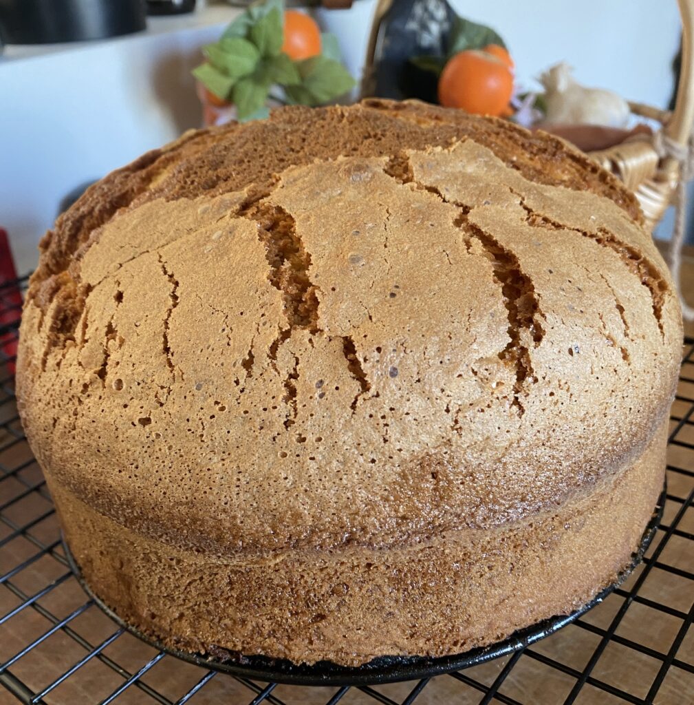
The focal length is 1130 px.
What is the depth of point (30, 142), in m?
0.70
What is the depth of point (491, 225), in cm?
51.3
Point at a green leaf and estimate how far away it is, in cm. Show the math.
Pixel: (324, 78)
Opposite edges: (298, 66), (349, 89)
Span in the image = √((349 − 298)² + (89 − 66)²) = 56 px
Real span ≈ 3.7 cm
Depth = focal length × real span ÷ span in the image = 1130 × 3.7 ÷ 56 = 74.7 cm
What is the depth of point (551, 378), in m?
0.49
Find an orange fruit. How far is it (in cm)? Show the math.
Pixel: (475, 83)
Opposite edges: (440, 76), (512, 91)
Span in the image = √((512 − 440)² + (91 − 76)²) = 74 px
Real span ≈ 5.0 cm
Depth = focal length × real span ÷ span in the image = 1130 × 5.0 ÷ 74 = 76.4 cm
